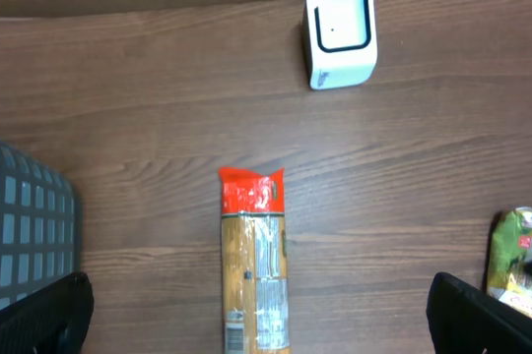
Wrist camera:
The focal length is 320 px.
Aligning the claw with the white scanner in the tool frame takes 11.5cm right and 4.9cm up.
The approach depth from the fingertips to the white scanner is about 39.6cm.
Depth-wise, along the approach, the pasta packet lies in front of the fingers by 24.2cm.
